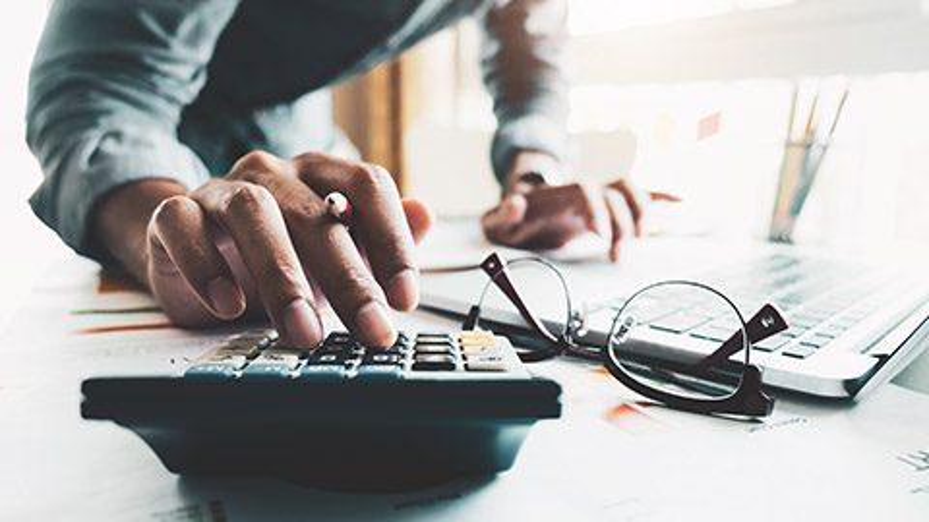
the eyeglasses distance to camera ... 35.0 cm
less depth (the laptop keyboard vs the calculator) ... The calculator
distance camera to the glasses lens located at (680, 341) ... 34.2 cm
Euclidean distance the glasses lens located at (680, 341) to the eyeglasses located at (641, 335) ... 1.6 cm
